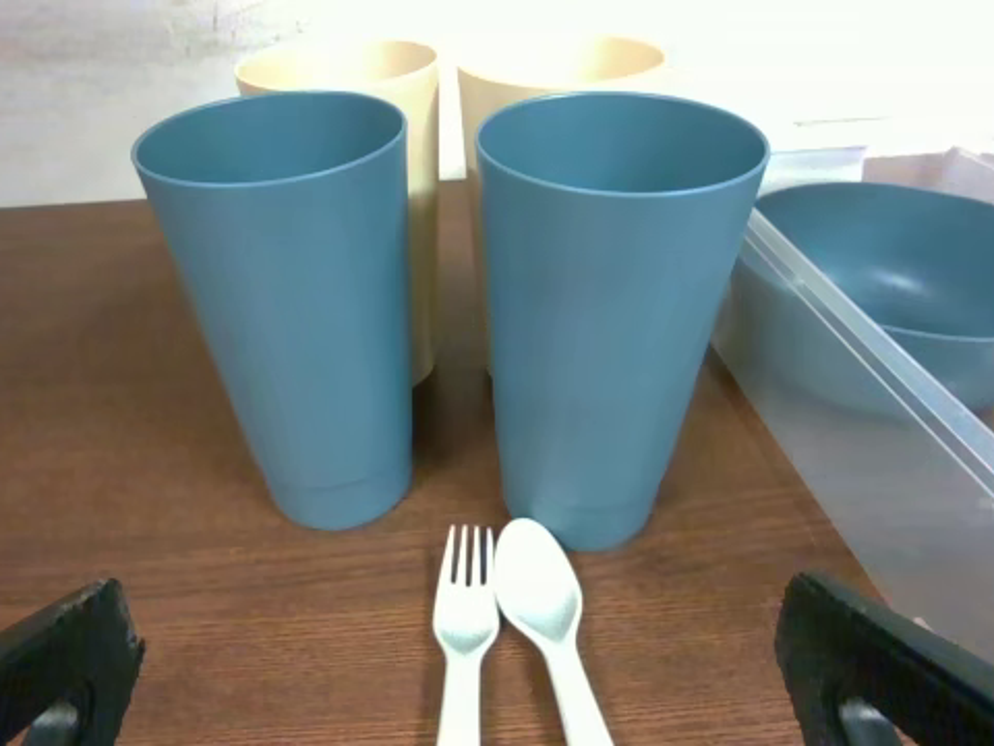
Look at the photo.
the bowl at 928,272 depth (from camera) (meters) = 0.400
TCP lateral offset to the bowl at 928,272 (meters) = right: 0.279
the container at 959,477 depth along approach from the jaw tips (meters) = 0.101
